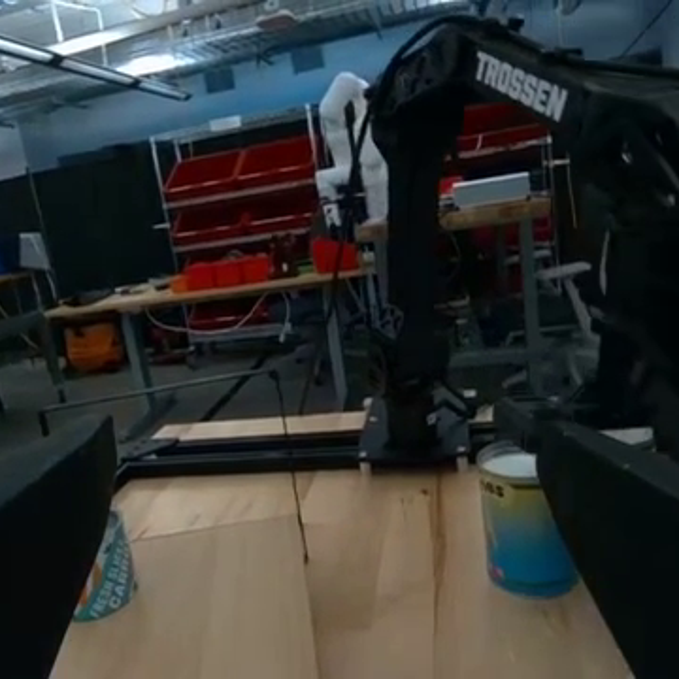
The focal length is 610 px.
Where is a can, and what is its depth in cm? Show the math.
Pixel: (532, 572)
Edges: (487, 448), (540, 597)
Size in the image = √((540 - 487)² + (597 - 448)²) = 158 px
Actual size ≈ 11.6 cm
Distance = focal length · actual size / size in the image = 610 · 11.6 / 158 = 44.8 cm
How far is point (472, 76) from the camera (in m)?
0.460
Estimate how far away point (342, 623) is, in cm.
46.2
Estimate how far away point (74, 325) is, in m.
3.915
